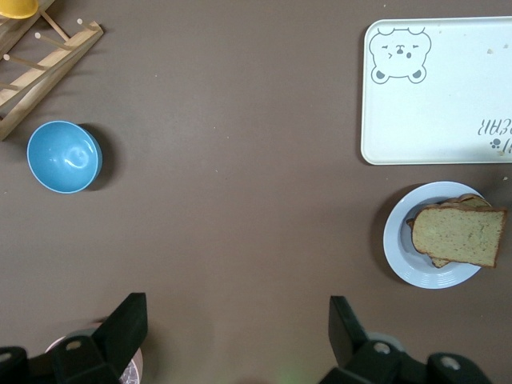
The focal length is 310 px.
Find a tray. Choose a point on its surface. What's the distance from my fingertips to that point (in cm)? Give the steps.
Where the fingertips would meet: pixel (239, 312), depth: about 16.4 cm
Tray: pixel (438, 74), depth: about 58.6 cm
Ahead = object depth - fingertip depth = 58.6 - 16.4 = 42.2 cm
Right of the fingertips: about 35.3 cm
Down from the fingertips: about -29.4 cm
Distance = sqrt(ahead^2 + right^2 + down^2) = sqrt(42.2^2 + 35.3^2 + (-29.4)^2) = 62.4 cm
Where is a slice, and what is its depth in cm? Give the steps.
Position in the image: (450, 232)
Opposite edges: (453, 261), (462, 204)
Size in the image = sqrt((462 - 453)^2 + (261 - 204)^2) = 58 px
Real size: about 10.9 cm
Depth = focal length * real size / size in the image = 310 * 10.9 / 58 = 58.3 cm
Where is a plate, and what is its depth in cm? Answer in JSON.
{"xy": [413, 266], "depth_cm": 62.9}
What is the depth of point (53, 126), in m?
0.572
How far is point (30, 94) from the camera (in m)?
0.582
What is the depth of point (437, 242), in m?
0.585
